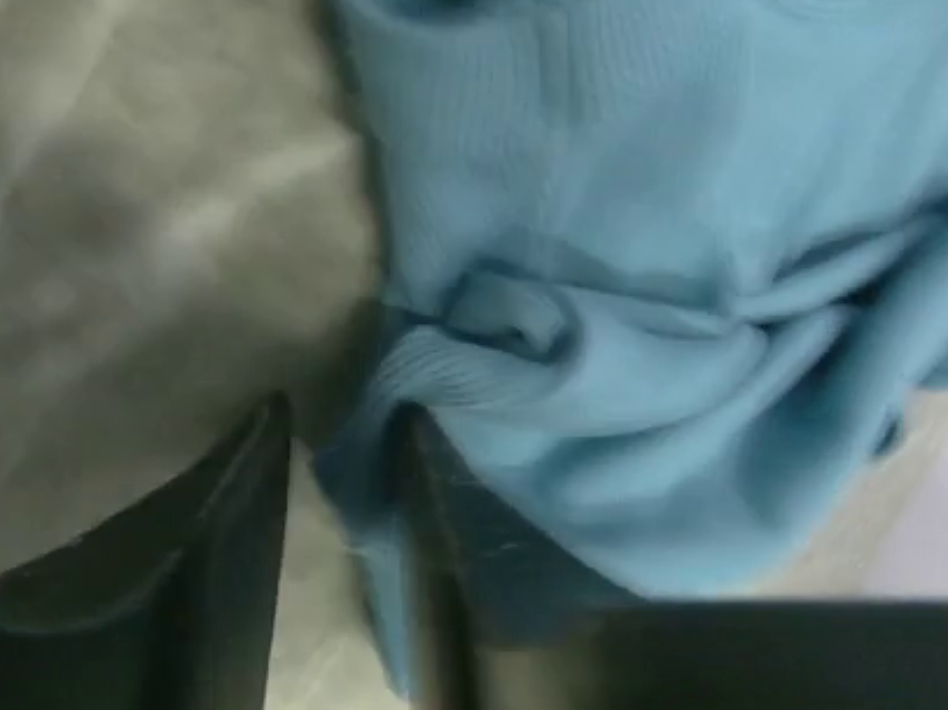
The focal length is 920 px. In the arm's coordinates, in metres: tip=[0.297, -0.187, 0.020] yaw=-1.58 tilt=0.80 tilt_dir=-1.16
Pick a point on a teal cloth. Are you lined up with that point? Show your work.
Teal cloth: at (699, 15)
Going straight down, the gripper lands at: (305, 394)
Offset right in the picture ≈ 0.053 m
Offset up in the picture ≈ 0.060 m
Picture right, in the arm's axes = (cos(yaw), sin(yaw)) = (cos(-1.58), sin(-1.58)) = (-0.009, -1.000)
Picture up, in the arm's axes = (-sin(yaw), cos(yaw)) = (1.000, -0.009)
Move = offset right × picture right + offset up × picture up = 0.053 × (-0.009, -1.000) + 0.060 × (1.000, -0.009) = (0.060, -0.054) m
New position = tip + move = (0.297, -0.187) + (0.060, -0.054) = (0.357, -0.241) m
Distance to move = √(0.060² + (-0.054)²) = 0.081 m
Lined up (within 0.02 m)? 0.081 ≥ 0.02, so no
